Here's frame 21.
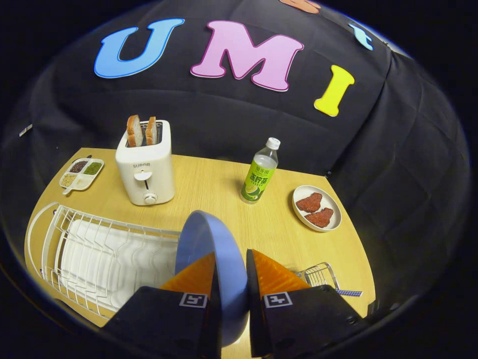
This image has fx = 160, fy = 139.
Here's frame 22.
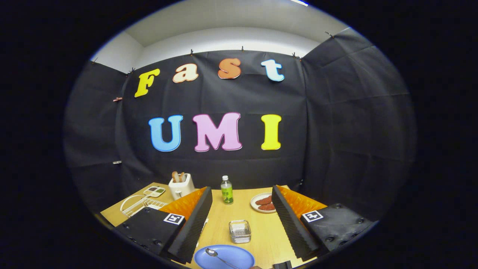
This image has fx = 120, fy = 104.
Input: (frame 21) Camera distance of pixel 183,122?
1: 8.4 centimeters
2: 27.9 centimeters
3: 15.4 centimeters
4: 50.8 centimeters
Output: 4
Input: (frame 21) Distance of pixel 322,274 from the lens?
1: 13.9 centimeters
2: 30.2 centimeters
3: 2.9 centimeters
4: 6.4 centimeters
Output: 2
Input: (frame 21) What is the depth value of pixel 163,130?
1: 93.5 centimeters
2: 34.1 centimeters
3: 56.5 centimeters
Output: 2
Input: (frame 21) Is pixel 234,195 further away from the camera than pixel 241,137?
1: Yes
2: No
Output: 2
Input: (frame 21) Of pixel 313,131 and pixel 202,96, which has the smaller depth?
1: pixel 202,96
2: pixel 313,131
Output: 1
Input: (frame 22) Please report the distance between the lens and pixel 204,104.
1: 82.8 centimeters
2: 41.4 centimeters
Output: 1
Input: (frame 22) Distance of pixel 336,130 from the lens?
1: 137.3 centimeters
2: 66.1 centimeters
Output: 2
